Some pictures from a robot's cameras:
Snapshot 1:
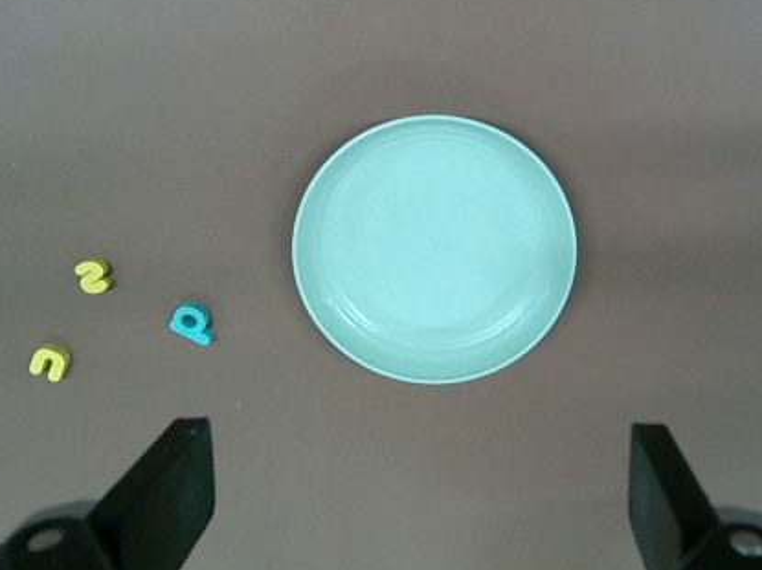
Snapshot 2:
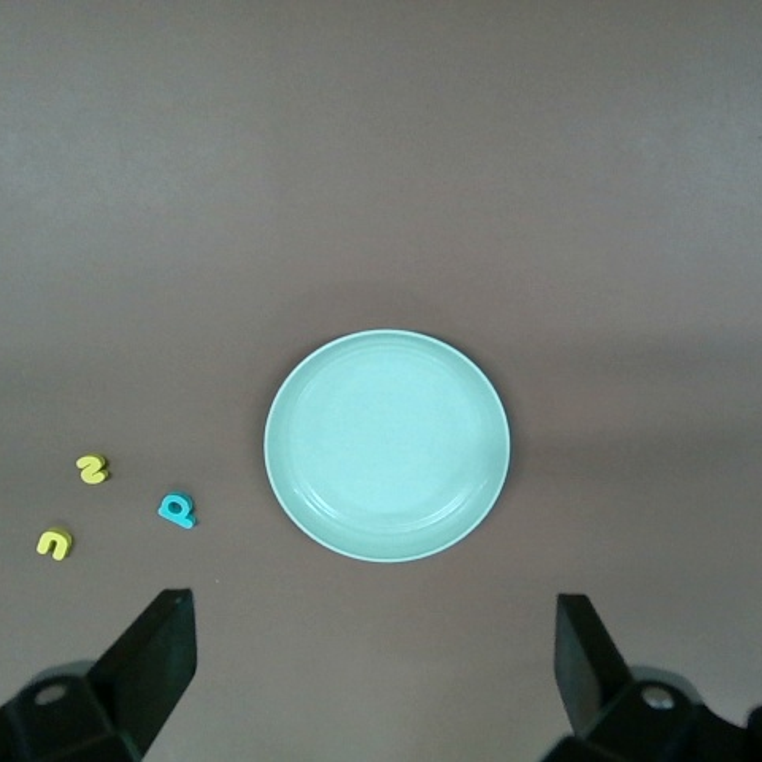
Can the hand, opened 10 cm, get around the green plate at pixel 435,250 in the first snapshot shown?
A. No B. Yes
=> A
